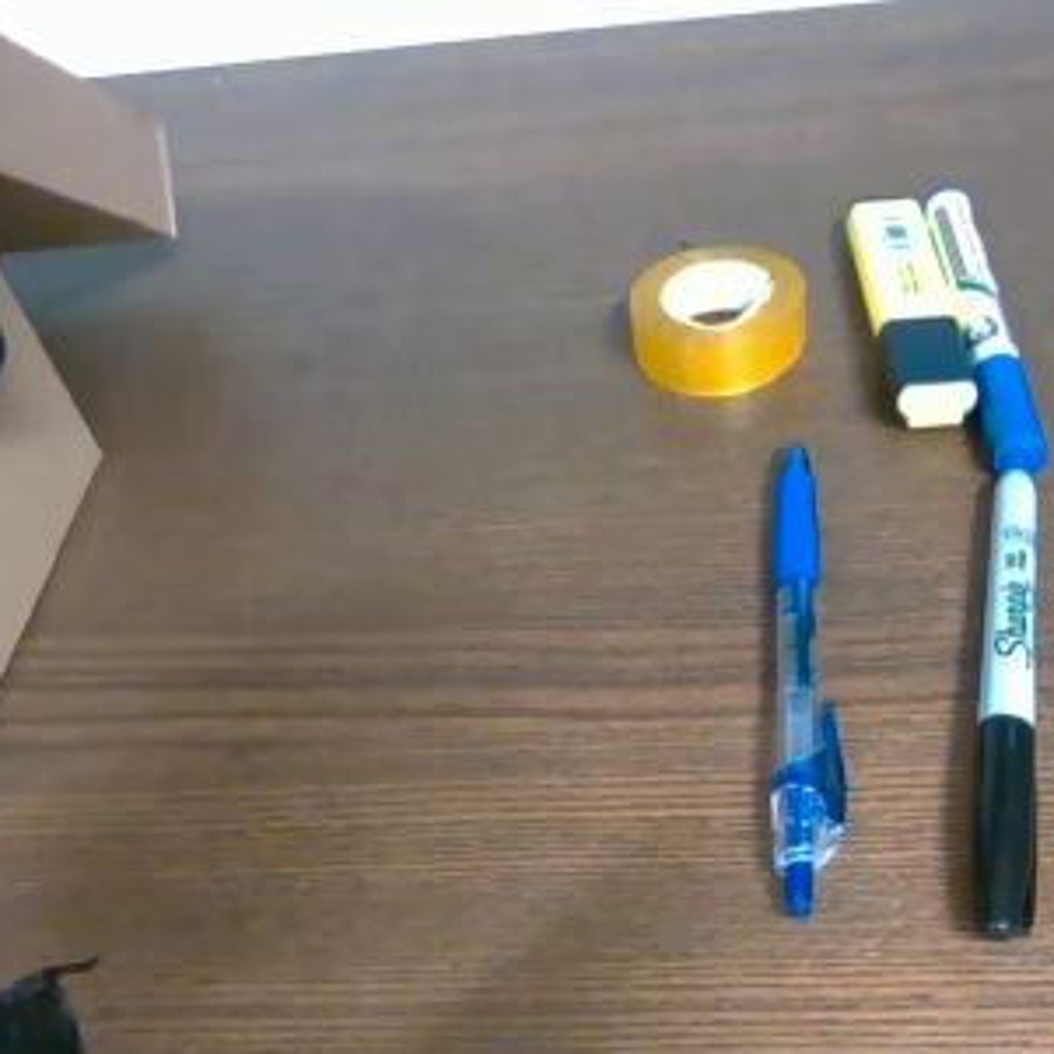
the tape roll at pixel (716, 302) grasp width (meters) ... 0.053
depth of the tape roll at pixel (716, 302) (meters) ... 0.356
measured distance the blue pen at pixel (810, 751) to the tape roll at pixel (716, 302) (meters) ... 0.166
